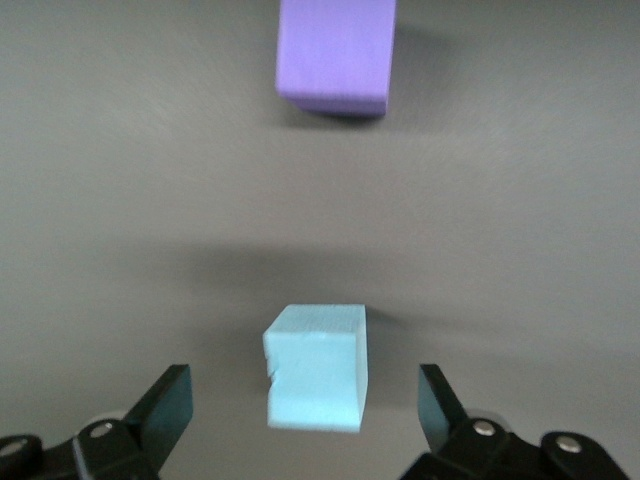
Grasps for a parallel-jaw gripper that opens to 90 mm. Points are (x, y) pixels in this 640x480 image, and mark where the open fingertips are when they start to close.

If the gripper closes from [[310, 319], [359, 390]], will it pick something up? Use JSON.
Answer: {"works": false, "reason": "too_narrow"}

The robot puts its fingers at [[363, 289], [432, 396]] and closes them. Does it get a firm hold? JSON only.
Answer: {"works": false, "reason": "slips"}

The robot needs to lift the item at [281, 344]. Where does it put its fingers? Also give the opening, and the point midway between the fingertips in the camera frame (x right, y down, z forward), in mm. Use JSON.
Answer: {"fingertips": [[260, 366], [382, 345]], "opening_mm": 88, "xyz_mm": [-2, 78, 264]}

